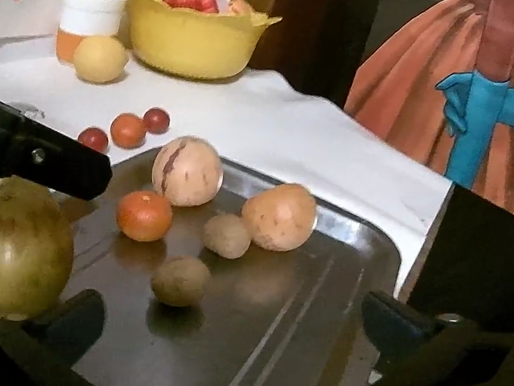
Prompt: To decrease the gap between the orange-tan fruit at (279, 216) and the tangerine at (144, 214) by moving only the orange-tan fruit at (279, 216), do I sweep it left or right in the image?
1: right
2: left
Response: 2

Prompt: Scanning the photo from its right edge to its left, does the centre come before or after the tangerine at (144, 214)?
1: after
2: before
Response: 2

Prompt: In standard pixel coordinates, does the striped pale melon have a larger x-coordinate than the orange-tan fruit at (279, 216)?
1: no
2: yes
Response: 1

